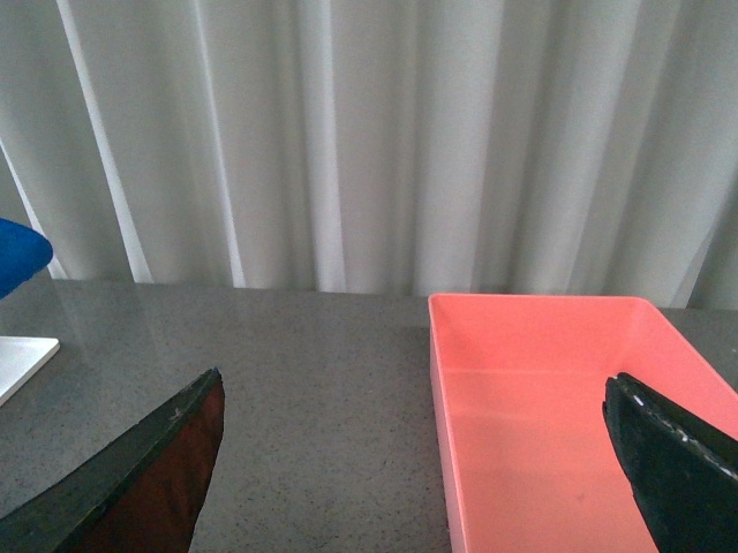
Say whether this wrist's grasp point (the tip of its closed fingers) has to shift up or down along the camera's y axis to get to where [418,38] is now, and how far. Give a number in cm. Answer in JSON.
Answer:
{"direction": "up", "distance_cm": 32.2}

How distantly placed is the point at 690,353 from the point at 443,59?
0.419 meters

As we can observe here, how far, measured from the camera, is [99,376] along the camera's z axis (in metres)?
0.550

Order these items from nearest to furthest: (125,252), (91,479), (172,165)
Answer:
1. (91,479)
2. (172,165)
3. (125,252)

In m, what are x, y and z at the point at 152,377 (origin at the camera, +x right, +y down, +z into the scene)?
(-0.261, 0.115, 0.550)

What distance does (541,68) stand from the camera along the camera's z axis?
0.566 metres

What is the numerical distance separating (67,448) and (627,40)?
732 mm

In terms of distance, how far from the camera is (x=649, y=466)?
0.086m

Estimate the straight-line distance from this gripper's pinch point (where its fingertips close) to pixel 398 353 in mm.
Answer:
493

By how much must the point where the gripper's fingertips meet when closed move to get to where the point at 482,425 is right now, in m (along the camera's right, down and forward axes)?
(0.110, 0.127, 0.376)

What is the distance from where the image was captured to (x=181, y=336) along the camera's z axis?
619 mm

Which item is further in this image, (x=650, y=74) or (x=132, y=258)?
(x=132, y=258)

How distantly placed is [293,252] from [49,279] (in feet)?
1.361

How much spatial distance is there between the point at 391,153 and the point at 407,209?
0.090 metres

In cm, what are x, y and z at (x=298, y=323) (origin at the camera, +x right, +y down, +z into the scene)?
(-10.1, 5.8, 64.9)

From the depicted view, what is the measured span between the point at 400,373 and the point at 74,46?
55.9 centimetres

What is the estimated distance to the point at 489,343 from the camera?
0.539 m

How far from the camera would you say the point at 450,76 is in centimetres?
55.9

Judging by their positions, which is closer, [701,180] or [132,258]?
[701,180]

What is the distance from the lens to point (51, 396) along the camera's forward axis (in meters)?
0.519

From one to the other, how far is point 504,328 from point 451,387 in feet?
0.299

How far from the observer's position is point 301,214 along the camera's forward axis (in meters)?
0.711

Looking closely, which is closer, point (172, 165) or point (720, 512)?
point (720, 512)

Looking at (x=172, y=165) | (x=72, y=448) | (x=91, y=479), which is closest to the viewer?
(x=91, y=479)

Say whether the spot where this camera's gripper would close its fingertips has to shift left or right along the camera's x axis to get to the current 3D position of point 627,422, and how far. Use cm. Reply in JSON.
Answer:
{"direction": "right", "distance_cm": 4.4}

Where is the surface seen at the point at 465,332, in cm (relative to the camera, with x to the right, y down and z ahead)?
(11.1, 5.8, 53.2)

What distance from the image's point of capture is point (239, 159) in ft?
2.059
